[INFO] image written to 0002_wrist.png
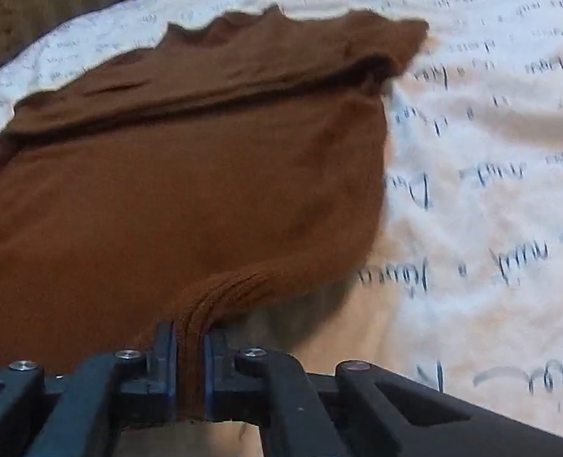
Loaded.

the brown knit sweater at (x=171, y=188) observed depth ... 32.2 cm
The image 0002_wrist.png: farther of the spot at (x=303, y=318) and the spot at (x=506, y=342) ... the spot at (x=303, y=318)
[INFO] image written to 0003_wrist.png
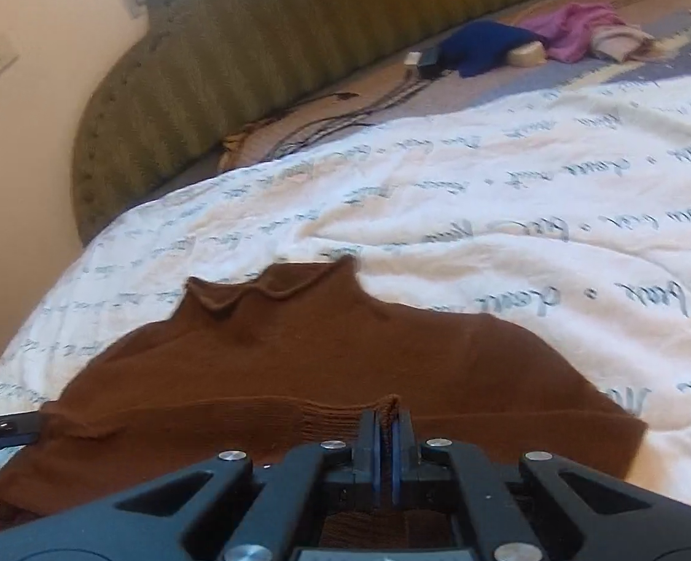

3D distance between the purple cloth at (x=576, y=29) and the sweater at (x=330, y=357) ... 73.2 cm
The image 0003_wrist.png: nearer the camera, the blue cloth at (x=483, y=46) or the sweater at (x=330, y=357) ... the sweater
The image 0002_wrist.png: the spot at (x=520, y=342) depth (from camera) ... 18.2 cm
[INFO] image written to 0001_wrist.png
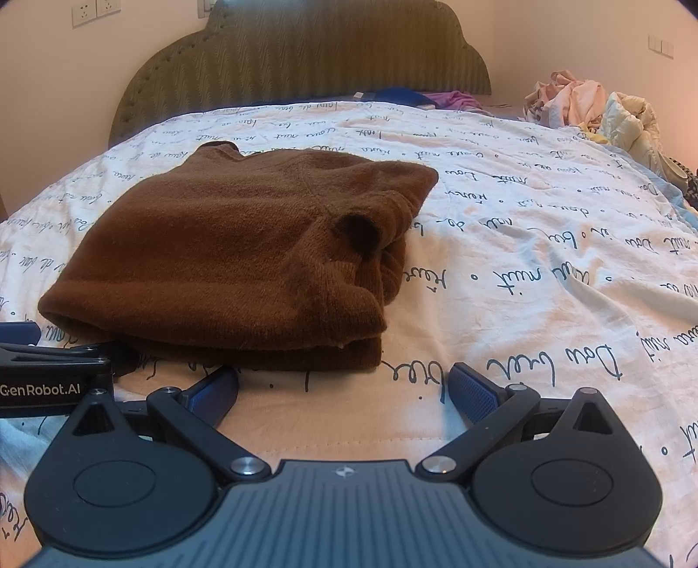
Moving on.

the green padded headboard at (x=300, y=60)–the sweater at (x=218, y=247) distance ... 118.6 cm
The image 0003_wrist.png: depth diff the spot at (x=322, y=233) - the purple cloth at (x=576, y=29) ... -26.6 cm
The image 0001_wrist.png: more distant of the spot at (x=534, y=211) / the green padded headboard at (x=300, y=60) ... the green padded headboard at (x=300, y=60)
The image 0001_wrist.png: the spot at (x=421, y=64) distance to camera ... 130.9 cm
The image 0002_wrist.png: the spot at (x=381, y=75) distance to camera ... 36.7 cm
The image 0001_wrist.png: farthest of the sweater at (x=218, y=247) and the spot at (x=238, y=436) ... the sweater at (x=218, y=247)
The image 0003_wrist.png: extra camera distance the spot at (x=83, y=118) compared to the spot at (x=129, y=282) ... 38.5 cm
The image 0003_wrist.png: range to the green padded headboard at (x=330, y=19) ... 97.4 cm
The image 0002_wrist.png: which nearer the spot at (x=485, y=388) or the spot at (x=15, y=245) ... the spot at (x=485, y=388)
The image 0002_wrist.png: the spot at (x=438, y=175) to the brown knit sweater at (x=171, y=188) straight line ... 17.8 cm
